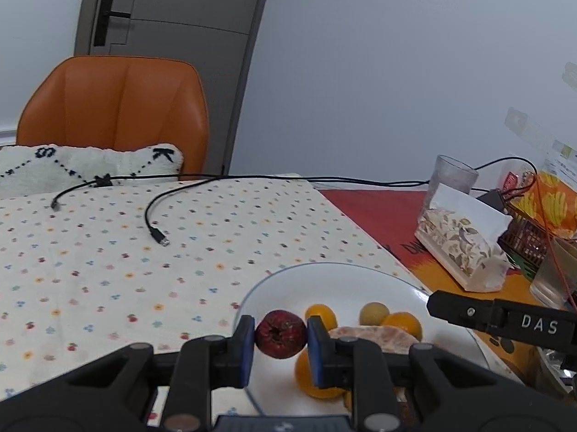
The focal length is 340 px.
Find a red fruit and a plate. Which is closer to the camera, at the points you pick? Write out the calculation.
Red fruit: at (282, 332), depth ≈ 13.5 cm
Plate: at (343, 287), depth ≈ 30.7 cm
Depths: 13.5 < 30.7
Answer: red fruit
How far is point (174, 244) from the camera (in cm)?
34.9
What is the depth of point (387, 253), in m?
0.432
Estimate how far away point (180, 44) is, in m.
1.363
